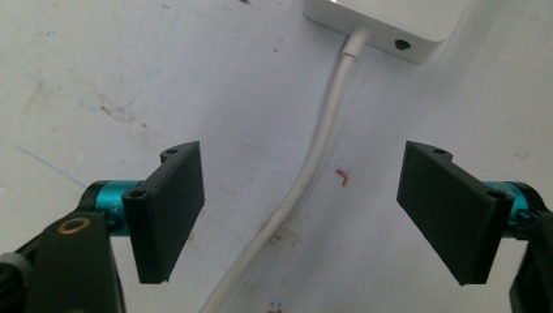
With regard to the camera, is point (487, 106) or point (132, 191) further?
point (487, 106)

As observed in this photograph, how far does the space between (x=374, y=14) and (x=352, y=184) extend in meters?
0.096

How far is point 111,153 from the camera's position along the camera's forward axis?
202mm

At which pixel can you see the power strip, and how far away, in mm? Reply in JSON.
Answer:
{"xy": [391, 20], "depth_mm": 149}

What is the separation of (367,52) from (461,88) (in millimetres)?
60

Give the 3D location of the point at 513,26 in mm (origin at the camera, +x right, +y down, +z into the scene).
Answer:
(140, -77, 166)

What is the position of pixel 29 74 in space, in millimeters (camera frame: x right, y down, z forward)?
(-190, -63, 216)

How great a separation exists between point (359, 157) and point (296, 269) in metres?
0.080

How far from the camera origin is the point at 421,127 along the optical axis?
171 millimetres

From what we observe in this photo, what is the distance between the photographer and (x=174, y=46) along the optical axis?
19.8 centimetres

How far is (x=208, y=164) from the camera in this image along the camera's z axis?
19.0 centimetres

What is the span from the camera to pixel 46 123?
21.1 centimetres

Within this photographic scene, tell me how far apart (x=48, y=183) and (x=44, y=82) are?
0.076m

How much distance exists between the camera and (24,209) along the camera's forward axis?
0.690ft

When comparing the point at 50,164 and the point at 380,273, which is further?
the point at 50,164

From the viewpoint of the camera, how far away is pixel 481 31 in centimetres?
16.9

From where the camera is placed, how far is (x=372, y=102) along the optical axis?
176mm

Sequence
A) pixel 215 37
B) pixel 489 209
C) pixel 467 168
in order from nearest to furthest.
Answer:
pixel 489 209 < pixel 467 168 < pixel 215 37
